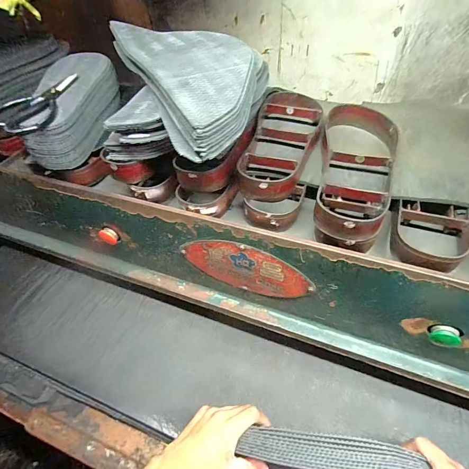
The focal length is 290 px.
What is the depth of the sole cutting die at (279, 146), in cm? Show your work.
Edges: (302, 94), (258, 200)
Physical span ≈ 20.0 cm
Span in pixels = √((302 − 258)² + (200 − 94)²) = 115 px
Distance = focal length × physical span / span in pixels = 290 × 20.0 / 115 = 50.4 cm
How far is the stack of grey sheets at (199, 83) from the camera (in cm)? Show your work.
Edges: (124, 65), (268, 66)
Physical span ≈ 22.4 cm
Span in pixels = √((268 − 124)² + (66 − 65)²) = 144 px
Distance = focal length × physical span / span in pixels = 290 × 22.4 / 144 = 45.1 cm
